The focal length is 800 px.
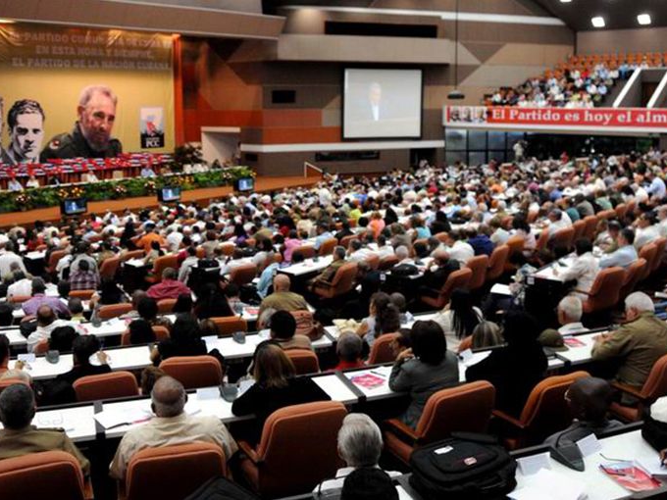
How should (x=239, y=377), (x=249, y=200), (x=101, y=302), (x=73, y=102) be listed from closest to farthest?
(x=239, y=377) < (x=101, y=302) < (x=249, y=200) < (x=73, y=102)

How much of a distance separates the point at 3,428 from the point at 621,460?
332 cm

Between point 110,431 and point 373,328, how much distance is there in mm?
3025

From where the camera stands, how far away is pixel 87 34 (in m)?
25.7

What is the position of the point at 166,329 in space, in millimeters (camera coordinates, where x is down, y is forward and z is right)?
(725, 7184, -1517)

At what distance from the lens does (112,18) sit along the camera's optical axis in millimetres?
22413

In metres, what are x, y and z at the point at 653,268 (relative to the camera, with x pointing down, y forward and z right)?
(0.24, 10.58, 4.19)

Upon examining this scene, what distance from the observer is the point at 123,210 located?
2069cm

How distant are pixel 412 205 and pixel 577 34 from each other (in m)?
22.7

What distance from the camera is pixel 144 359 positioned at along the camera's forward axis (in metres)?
6.43

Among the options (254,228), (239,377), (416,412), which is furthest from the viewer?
(254,228)

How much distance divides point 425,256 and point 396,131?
20471 millimetres

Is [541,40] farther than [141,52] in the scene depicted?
Yes

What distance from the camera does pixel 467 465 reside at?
12.4ft

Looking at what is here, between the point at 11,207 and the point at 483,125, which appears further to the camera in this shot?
the point at 483,125

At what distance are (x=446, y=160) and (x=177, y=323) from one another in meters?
26.8

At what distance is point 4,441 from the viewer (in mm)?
4186

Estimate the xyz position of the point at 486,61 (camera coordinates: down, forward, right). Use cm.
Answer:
(-761, 3235, 614)

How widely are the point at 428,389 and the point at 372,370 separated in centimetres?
70

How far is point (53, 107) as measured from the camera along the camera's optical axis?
82.8 ft

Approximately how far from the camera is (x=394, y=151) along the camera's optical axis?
30.9 metres

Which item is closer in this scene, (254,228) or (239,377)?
(239,377)

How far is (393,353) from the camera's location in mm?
6320
